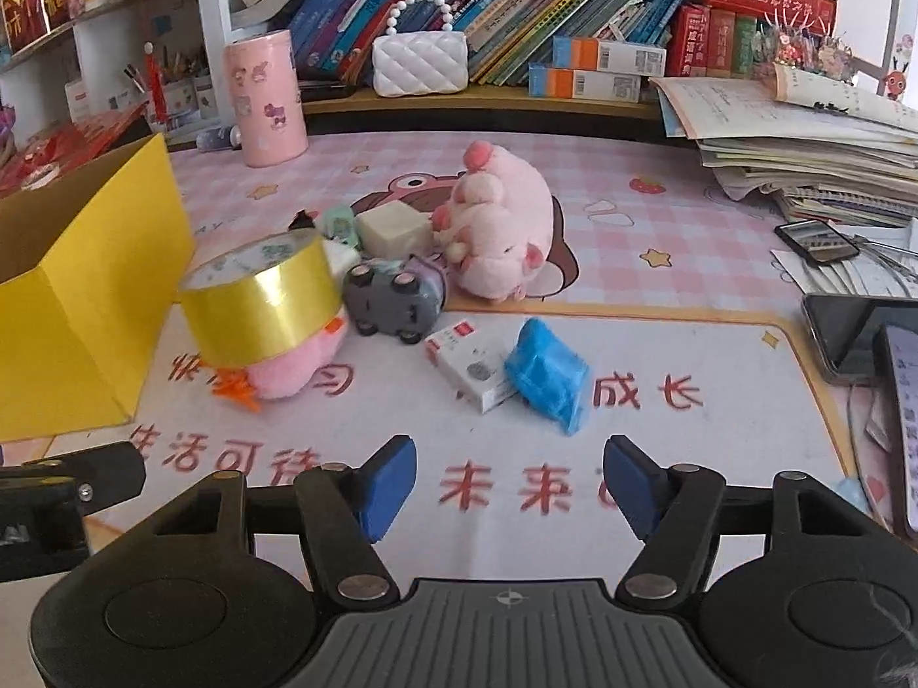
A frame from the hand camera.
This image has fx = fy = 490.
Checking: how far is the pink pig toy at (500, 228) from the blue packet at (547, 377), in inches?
4.0 in
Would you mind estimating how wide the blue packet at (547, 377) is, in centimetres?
3.6 cm
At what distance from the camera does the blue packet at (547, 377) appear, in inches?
9.6 in
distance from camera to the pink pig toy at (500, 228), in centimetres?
29.6 cm
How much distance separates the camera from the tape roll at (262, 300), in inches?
8.3 in
